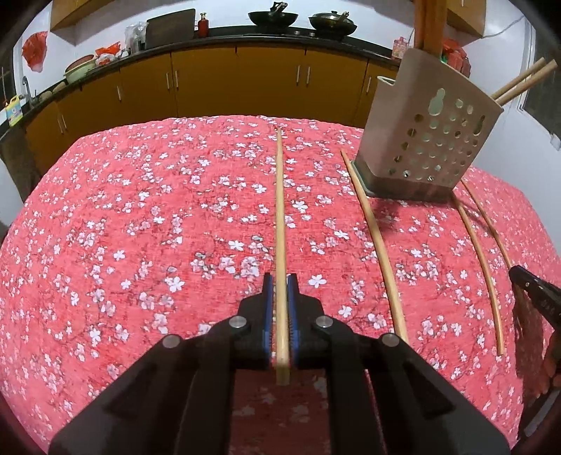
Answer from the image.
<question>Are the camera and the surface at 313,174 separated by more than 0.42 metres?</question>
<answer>no</answer>
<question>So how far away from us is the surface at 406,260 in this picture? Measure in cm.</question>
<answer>15 centimetres</answer>
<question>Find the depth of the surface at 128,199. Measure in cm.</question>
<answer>17 centimetres</answer>
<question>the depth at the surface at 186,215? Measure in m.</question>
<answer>0.16 metres</answer>
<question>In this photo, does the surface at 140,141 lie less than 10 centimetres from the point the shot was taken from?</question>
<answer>no</answer>
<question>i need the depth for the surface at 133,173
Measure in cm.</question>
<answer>19 centimetres</answer>
